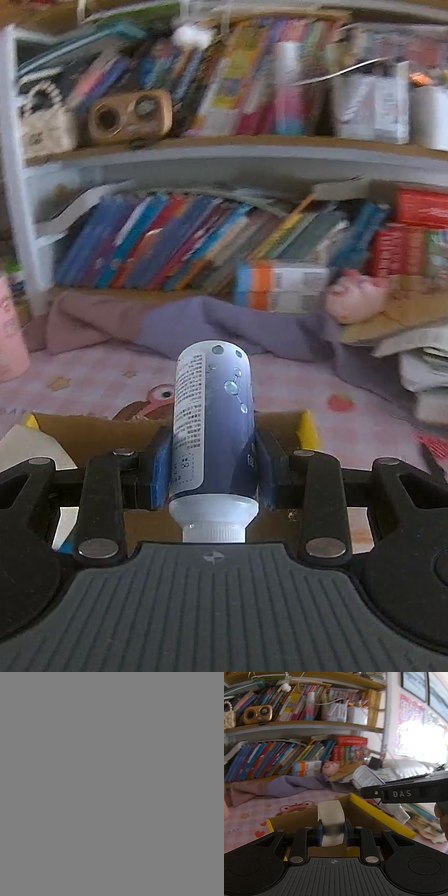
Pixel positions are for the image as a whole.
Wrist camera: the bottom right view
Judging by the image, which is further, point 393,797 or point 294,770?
point 294,770

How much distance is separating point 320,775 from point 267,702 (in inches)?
19.28

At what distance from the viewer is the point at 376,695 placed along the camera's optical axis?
25.84 inches

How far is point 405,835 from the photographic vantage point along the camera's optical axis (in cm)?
23.7

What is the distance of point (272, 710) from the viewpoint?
0.476 meters

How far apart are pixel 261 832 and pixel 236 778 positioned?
0.420 m

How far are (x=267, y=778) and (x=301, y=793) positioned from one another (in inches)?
8.91

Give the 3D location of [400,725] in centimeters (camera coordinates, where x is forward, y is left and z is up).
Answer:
(111.2, -66.0, 60.9)

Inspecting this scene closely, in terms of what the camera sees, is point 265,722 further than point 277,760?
No

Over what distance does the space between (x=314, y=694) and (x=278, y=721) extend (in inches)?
9.36

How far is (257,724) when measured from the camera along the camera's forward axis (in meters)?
0.453

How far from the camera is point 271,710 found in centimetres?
47.4

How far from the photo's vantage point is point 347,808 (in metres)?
0.377

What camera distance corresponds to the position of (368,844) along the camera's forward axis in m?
0.073

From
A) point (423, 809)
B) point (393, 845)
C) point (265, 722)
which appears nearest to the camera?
point (393, 845)

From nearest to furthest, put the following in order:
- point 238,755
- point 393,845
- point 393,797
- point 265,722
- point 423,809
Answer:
1. point 393,845
2. point 393,797
3. point 423,809
4. point 265,722
5. point 238,755

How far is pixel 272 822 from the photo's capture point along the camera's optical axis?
0.797ft

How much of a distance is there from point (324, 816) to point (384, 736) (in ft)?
2.447

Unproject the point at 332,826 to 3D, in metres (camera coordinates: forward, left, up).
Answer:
(0.126, 0.003, -0.043)

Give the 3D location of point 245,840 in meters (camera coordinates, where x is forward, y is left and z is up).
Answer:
(0.292, 0.278, -0.168)

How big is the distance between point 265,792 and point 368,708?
72.3 cm

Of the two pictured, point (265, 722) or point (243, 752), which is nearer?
point (265, 722)

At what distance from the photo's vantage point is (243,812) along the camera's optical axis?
1.332 ft
